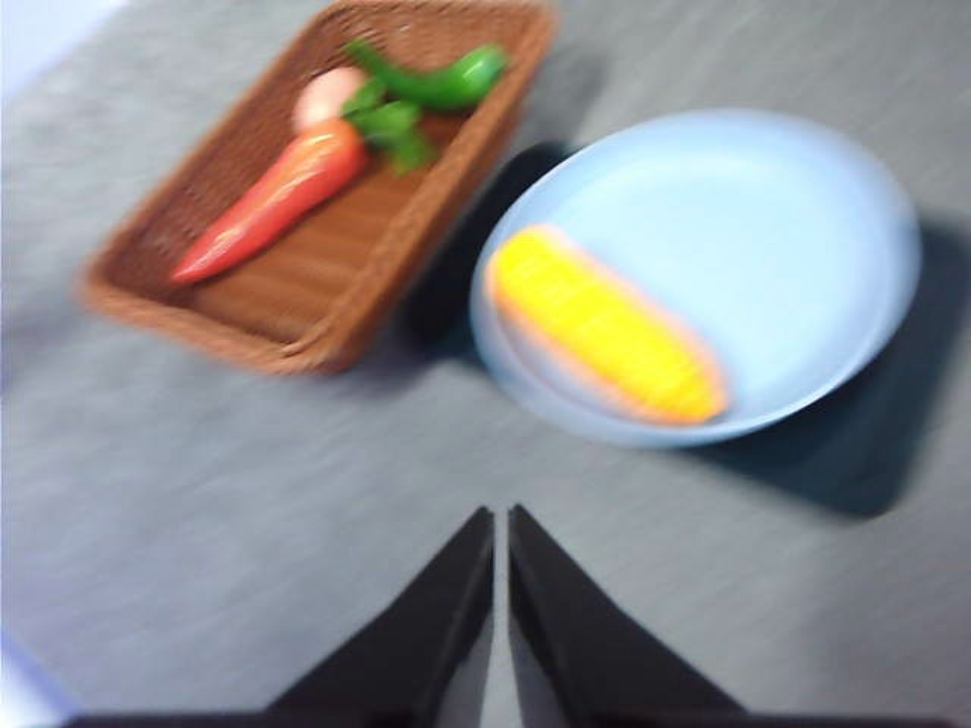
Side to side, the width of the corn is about 4.6 cm.
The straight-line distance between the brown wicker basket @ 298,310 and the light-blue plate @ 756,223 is 26.6 cm.
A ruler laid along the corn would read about 13.2 cm.
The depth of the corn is 30.1 cm.
